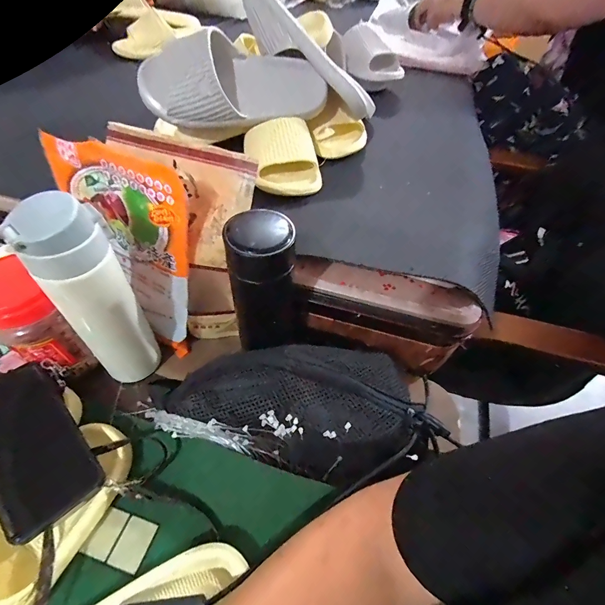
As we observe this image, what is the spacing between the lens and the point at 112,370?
392 mm

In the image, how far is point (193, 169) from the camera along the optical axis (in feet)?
1.108

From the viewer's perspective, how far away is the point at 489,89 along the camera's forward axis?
0.785 m

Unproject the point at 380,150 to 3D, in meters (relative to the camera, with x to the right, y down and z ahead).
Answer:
(0.130, -0.255, 0.559)

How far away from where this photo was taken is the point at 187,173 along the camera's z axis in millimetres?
341

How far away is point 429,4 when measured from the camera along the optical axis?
0.803 m

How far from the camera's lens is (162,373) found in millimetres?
421

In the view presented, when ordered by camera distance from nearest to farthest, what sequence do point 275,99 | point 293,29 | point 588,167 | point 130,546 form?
point 130,546 → point 293,29 → point 275,99 → point 588,167

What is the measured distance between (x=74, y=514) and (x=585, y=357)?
688mm

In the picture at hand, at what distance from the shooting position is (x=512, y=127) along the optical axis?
84.0 centimetres

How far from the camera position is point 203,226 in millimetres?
346

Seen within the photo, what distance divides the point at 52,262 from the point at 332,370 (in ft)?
0.830

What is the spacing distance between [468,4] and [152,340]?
976 mm

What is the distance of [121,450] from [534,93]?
1079 millimetres

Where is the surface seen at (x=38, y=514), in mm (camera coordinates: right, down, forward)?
(-237, 190, 300)

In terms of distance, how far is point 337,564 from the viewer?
0.250 m

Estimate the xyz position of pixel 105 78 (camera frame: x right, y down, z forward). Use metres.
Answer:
(-0.433, -0.495, 0.736)

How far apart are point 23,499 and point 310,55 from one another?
0.598 metres

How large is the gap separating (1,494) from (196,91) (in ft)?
1.608

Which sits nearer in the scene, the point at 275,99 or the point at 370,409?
the point at 370,409

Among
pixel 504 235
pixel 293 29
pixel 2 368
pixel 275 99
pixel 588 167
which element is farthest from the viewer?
pixel 588 167

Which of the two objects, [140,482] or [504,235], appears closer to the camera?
[140,482]
